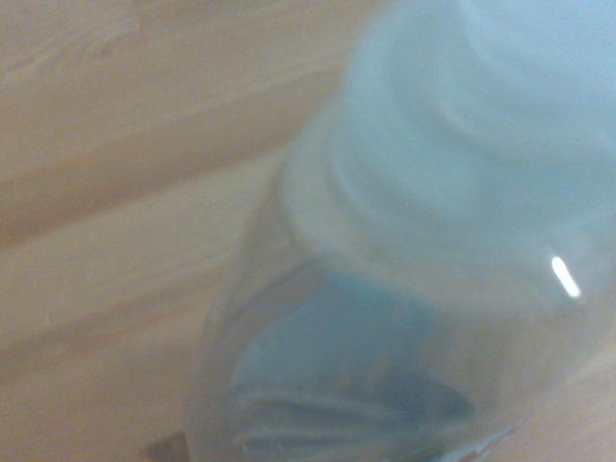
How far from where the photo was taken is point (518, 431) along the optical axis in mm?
254

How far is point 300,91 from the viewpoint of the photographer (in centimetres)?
30.7

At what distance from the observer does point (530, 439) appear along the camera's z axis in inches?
9.97

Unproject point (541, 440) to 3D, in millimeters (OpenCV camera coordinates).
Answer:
(102, 87, 253)

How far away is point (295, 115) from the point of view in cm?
30.3

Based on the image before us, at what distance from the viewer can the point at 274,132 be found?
29.9 cm

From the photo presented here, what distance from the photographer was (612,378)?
0.263m

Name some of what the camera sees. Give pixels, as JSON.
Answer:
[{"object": "bottle", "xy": [423, 222]}]

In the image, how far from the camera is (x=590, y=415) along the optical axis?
0.845 ft

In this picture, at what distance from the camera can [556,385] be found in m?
0.261

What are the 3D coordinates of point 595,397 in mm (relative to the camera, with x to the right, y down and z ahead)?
(128, 71, 260)
